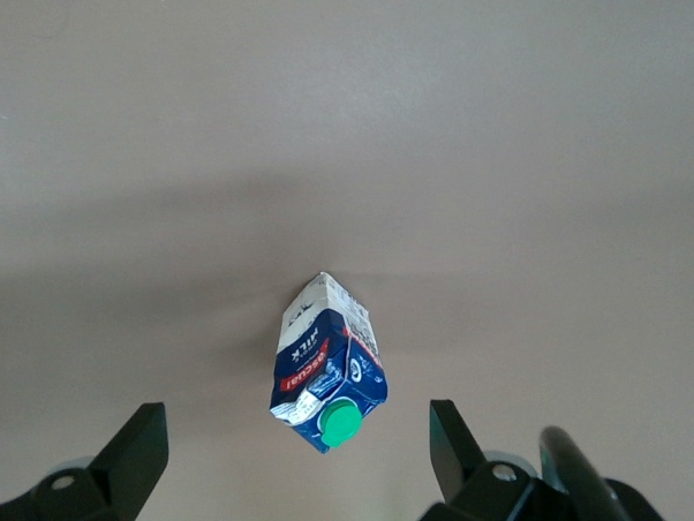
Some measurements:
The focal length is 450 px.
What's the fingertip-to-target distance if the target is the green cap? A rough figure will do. 7 inches
